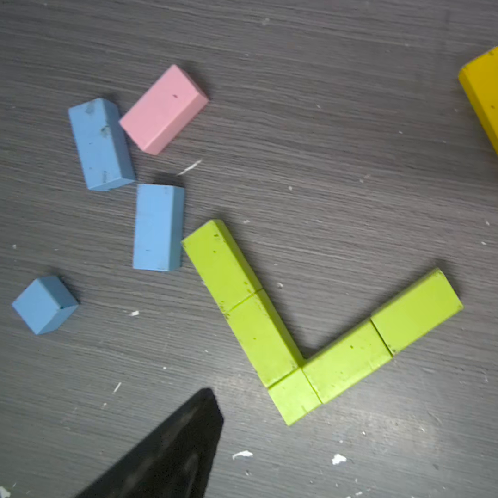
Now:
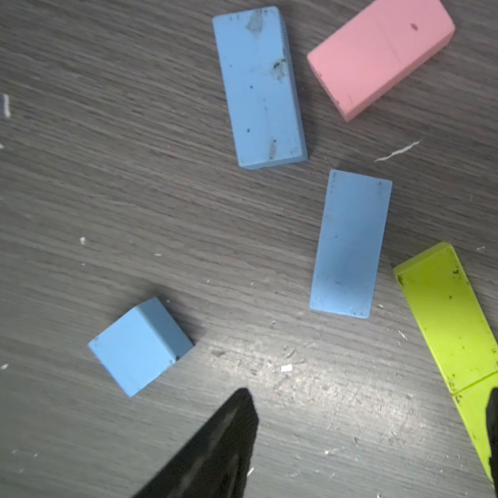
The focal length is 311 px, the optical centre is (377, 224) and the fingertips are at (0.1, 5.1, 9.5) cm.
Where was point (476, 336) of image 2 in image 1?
[233, 274]
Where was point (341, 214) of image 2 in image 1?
[146, 210]
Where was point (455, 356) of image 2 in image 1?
[222, 288]
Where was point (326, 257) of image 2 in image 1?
[139, 236]
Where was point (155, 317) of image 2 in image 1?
[51, 286]
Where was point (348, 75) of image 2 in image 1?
[140, 129]
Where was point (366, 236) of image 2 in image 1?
[162, 221]
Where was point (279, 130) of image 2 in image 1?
[107, 165]
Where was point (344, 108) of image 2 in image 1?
[141, 148]
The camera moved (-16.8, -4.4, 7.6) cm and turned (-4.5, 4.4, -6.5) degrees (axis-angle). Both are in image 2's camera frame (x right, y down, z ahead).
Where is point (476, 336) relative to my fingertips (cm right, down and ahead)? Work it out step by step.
In image 1: (233, 274)
Lens distortion: small
Without the rotation = (233, 274) rotated by (4.5, -4.4, 6.5) degrees = (201, 232)
Parallax in x = 201 - 476 = -275 px
Pixels from centre = 201 - 377 = -176 px
Depth = (focal length * move right - pixels from centre * move ahead) / parallax = (311 * (-16.8) - (-176) * 7.6) / (-275) = (-5224.8 - (-1337.6)) / (-275) = -3887.2 / (-275) = 14.1 cm
Right of the camera ~ 4.5 cm
Down from the camera ~ 4.7 cm
From the fingertips = (right, down, depth) - fingertips = (4.5, 4.7, 14.1) - (0.1, 5.1, 9.5) = (4.4, -0.4, 4.6) cm
If I closed now, would that point be between the fingertips? no
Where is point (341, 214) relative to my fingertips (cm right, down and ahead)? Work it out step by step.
In image 1: (146, 210)
Lens distortion: small
Without the rotation = (146, 210) rotated by (4.5, -4.4, 6.5) degrees = (109, 154)
Parallax in x = 109 - 341 = -232 px
Pixels from centre = 109 - 377 = -268 px
Depth = (focal length * move right - pixels from centre * move ahead) / parallax = (311 * (-16.8) - (-268) * 7.6) / (-232) = (-5224.8 - (-2036.8)) / (-232) = -3188 / (-232) = 13.7 cm
Right of the camera = (x - centre x) * depth / focal length = (341 - 377) * 13.7 / 311 = -1.6 cm
Down from the camera = (y - centre y) * depth / focal length = (214 - 224) * 13.7 / 311 = -0.4 cm
From the fingertips = (right, down, depth) - fingertips = (-1.6, -0.4, 13.7) - (0.1, 5.1, 9.5) = (-1.7, -5.5, 4.2) cm
If I closed now, would that point be between the fingertips? no
